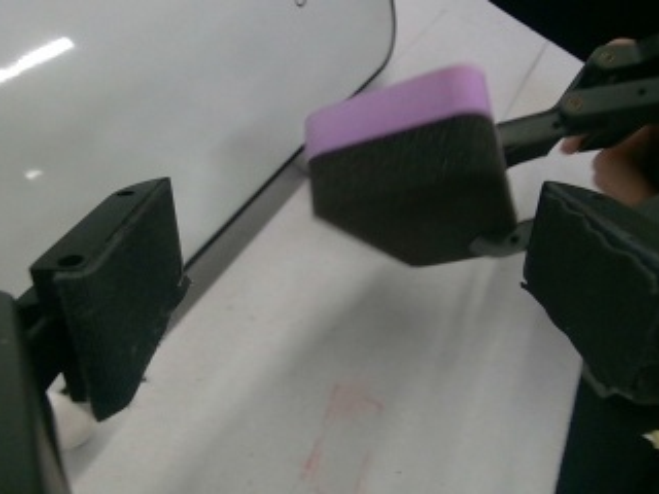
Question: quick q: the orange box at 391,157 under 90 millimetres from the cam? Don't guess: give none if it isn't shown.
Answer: none

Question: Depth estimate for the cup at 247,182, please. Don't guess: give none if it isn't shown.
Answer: none

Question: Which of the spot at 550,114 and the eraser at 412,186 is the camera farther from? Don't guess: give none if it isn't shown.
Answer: the spot at 550,114

